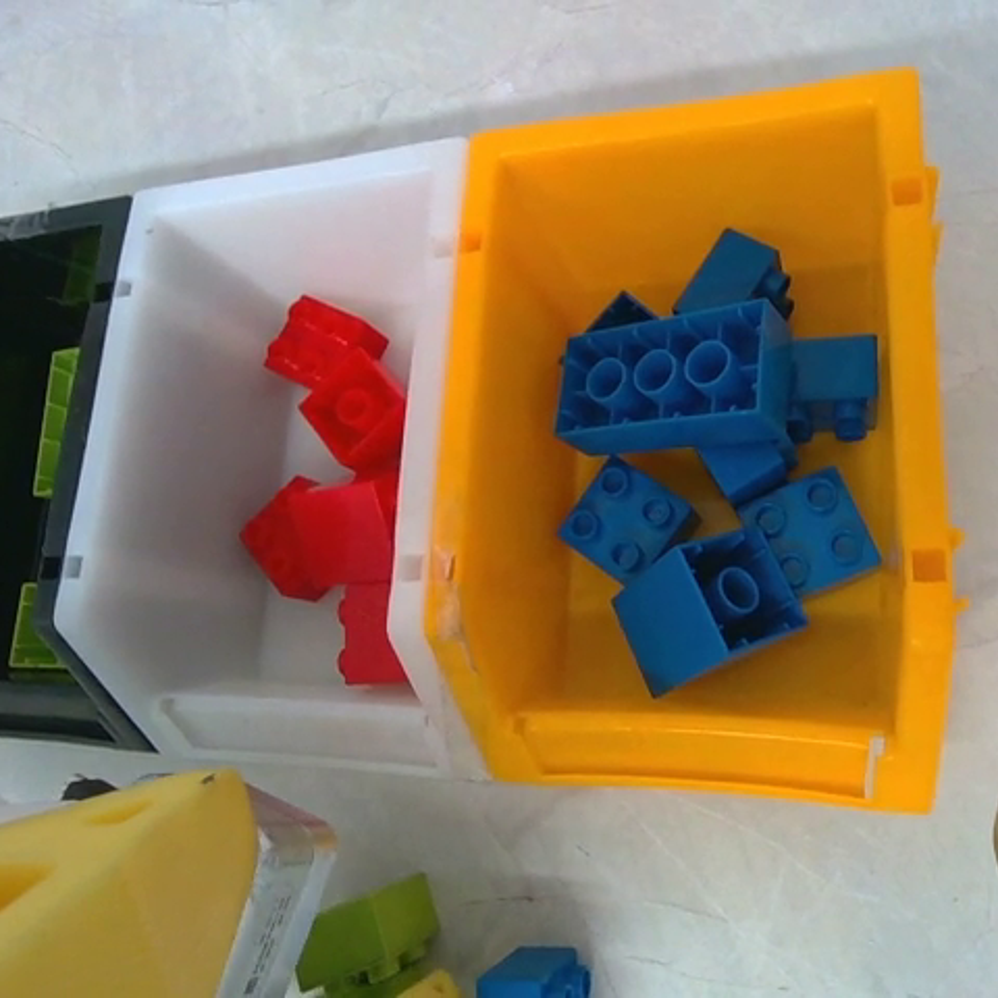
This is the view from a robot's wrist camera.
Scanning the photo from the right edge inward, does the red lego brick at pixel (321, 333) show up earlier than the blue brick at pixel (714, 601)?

no

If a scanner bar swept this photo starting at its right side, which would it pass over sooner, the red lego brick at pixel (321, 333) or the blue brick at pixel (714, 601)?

the blue brick

